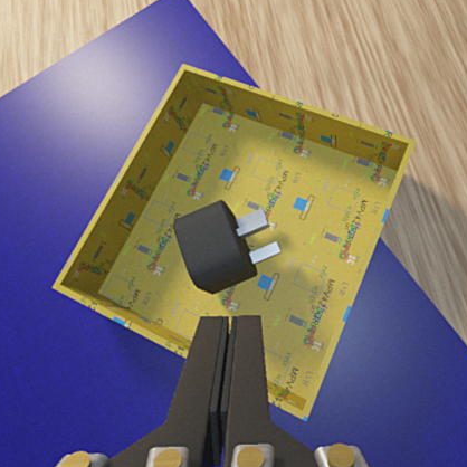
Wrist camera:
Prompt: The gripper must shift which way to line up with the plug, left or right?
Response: left

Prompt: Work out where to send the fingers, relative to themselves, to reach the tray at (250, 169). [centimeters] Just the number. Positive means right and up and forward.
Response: +0.1, +0.5, +16.6

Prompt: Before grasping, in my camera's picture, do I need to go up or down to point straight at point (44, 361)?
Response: down

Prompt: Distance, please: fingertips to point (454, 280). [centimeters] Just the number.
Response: 16.7

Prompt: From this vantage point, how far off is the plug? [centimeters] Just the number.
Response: 21.0

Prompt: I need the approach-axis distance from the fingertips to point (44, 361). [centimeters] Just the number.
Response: 11.2

